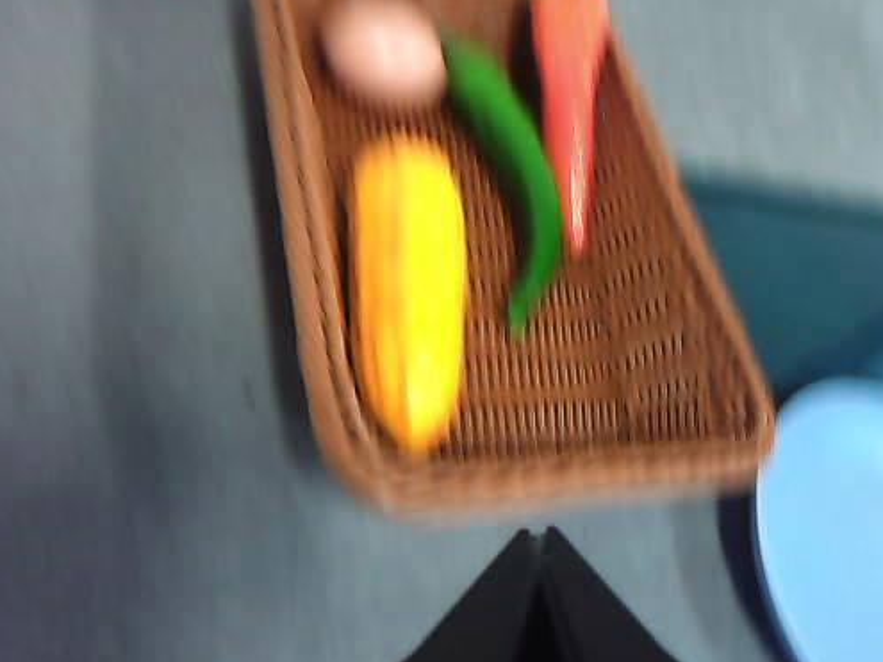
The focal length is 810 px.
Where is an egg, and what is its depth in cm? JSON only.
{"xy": [386, 49], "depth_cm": 38.0}
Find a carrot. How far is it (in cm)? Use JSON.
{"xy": [571, 77], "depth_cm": 41.1}
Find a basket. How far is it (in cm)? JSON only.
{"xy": [651, 436], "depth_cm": 36.3}
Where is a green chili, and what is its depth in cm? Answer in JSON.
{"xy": [511, 177], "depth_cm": 39.7}
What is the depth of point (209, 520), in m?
0.285
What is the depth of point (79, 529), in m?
0.266
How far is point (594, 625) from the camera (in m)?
0.090
